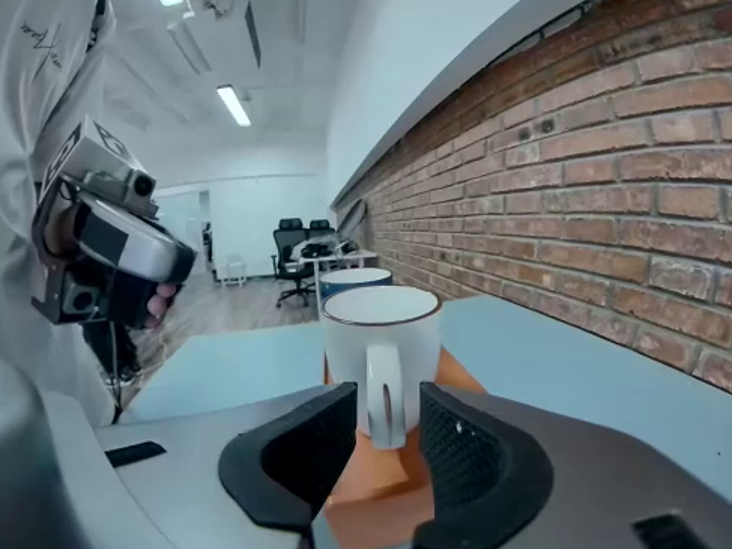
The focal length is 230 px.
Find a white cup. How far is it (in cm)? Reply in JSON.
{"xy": [382, 334], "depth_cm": 11.1}
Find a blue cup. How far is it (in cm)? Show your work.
Pixel: (341, 280)
Edges: (320, 287), (388, 272)
Size in the image = √((388 − 320)² + (287 − 272)²) = 70 px
Actual size ≈ 7.0 cm
Distance = focal length × actual size / size in the image = 230 × 7.0 / 70 = 23.0 cm
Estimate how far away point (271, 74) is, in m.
2.170
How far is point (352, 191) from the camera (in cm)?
243.4
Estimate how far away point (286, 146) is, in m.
3.702
